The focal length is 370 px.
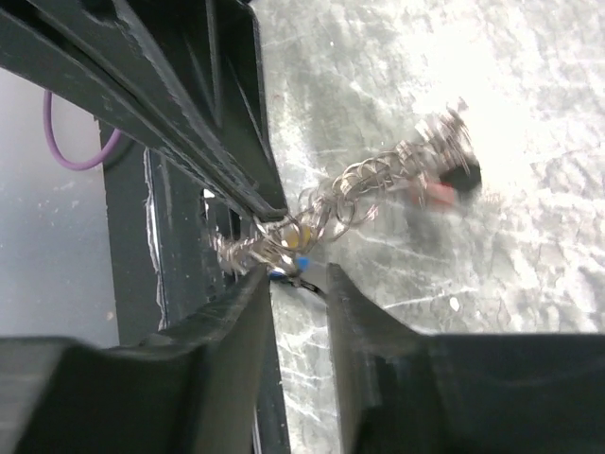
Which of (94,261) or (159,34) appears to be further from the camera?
(94,261)

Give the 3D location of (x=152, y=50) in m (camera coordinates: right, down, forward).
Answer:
(-0.042, -0.046, 0.098)

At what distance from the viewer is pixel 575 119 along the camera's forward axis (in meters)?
0.23

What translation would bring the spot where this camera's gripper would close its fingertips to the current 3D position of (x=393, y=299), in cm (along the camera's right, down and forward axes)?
(6.4, 3.3, 11.1)

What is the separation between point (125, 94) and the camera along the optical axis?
106 mm

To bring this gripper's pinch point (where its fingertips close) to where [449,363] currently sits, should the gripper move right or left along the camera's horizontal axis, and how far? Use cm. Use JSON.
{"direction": "right", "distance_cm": 1.8}

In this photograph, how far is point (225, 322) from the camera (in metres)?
0.09

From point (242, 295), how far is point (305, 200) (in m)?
0.18

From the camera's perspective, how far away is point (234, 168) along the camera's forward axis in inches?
4.71

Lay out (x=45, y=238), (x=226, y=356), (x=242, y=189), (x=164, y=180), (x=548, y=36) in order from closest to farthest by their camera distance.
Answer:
(x=226, y=356) → (x=242, y=189) → (x=548, y=36) → (x=164, y=180) → (x=45, y=238)

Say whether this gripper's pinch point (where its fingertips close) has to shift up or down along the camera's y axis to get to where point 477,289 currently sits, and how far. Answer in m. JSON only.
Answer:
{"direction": "down", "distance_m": 0.024}

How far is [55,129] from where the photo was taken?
0.38 m

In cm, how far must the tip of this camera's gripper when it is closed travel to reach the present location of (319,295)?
13.3

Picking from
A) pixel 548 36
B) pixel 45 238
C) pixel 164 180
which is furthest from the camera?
pixel 45 238

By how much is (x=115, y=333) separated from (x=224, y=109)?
291mm

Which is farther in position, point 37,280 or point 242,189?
point 37,280

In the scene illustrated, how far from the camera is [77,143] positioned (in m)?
0.37

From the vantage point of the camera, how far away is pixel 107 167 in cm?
35.4

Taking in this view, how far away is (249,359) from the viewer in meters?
0.10

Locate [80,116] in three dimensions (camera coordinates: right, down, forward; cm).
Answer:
(-23.1, -10.9, 37.2)

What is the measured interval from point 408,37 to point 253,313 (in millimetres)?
247

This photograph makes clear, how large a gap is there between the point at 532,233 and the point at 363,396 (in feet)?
0.74

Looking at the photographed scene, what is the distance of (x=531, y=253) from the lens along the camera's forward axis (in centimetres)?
23.3

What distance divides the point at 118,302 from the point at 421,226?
0.27 meters

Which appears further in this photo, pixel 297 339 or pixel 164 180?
pixel 164 180

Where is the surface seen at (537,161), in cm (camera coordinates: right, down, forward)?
(14.6, -4.1, 23.6)

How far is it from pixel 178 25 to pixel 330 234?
0.18 metres
